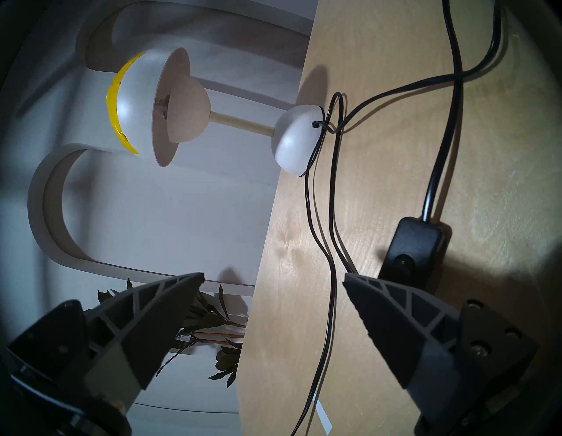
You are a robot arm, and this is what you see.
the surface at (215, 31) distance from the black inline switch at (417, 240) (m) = 2.057
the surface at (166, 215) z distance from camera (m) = 1.456
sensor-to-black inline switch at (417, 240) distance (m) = 0.111
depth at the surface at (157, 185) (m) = 1.421
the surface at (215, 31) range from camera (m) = 1.443
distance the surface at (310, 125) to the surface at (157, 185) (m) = 1.431
